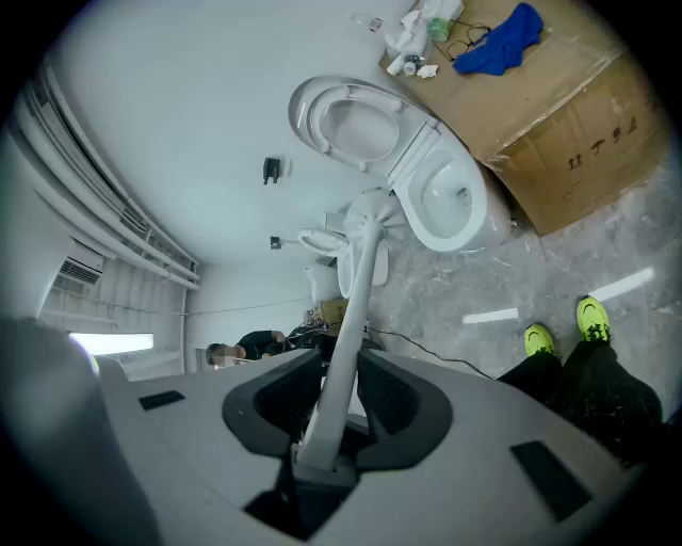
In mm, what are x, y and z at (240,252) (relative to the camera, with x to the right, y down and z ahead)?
(-1675, -338, 2412)

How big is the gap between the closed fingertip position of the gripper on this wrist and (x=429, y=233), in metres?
0.625

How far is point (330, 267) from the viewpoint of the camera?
282.6 centimetres

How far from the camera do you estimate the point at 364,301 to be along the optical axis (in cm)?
12.4

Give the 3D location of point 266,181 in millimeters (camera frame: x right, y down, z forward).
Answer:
(-559, -685, 1059)

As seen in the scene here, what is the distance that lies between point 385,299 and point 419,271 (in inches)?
20.33

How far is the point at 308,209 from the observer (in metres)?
1.574

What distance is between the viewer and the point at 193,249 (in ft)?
6.796

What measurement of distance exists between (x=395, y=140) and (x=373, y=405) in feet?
2.685

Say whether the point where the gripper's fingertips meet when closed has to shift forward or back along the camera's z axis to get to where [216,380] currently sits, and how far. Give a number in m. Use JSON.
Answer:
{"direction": "back", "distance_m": 0.051}

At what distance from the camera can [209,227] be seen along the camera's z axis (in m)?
1.621

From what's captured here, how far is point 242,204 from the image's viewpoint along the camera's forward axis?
53.57 inches

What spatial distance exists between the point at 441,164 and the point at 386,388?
865 millimetres

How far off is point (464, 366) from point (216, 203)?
2356mm

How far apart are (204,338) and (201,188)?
9.113 ft

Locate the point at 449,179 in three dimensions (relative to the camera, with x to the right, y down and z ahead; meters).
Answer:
(0.524, -0.451, 0.632)

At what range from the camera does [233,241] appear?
2.039m

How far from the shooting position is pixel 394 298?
1.435m

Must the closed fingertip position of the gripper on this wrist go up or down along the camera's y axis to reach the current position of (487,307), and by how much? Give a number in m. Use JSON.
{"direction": "down", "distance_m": 0.133}

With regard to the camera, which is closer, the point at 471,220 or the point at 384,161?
the point at 471,220

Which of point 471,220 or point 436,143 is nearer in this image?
point 471,220

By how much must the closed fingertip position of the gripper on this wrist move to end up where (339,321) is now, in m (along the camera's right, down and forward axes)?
(-0.016, 0.593, 1.963)

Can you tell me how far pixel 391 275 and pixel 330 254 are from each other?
0.655 metres

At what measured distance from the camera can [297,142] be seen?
85.8 centimetres

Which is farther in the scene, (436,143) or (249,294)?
(249,294)

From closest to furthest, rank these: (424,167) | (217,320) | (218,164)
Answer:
(424,167)
(218,164)
(217,320)

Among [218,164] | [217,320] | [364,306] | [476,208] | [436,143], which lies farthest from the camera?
[217,320]
